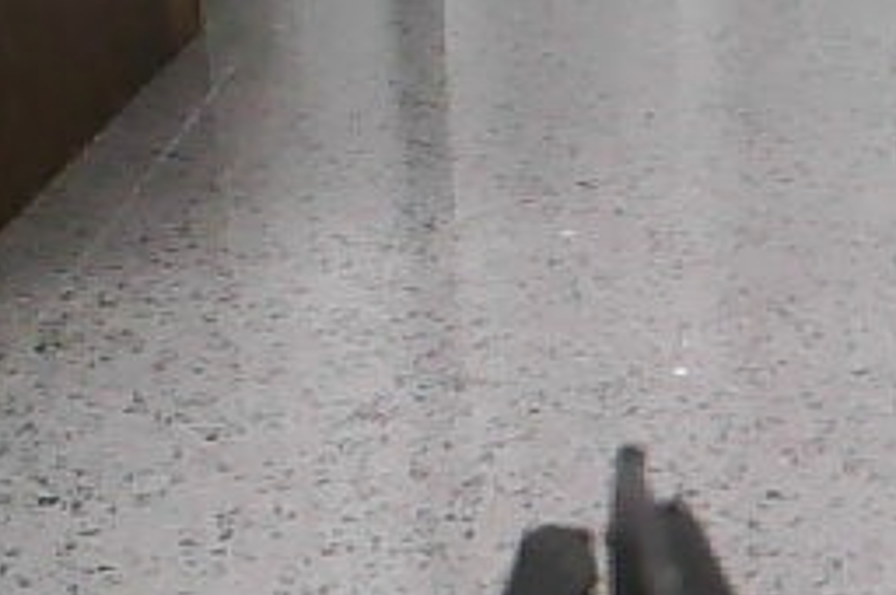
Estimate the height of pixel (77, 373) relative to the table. Its height is 0.0 centimetres.
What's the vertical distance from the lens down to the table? It's 17.4 centimetres up.
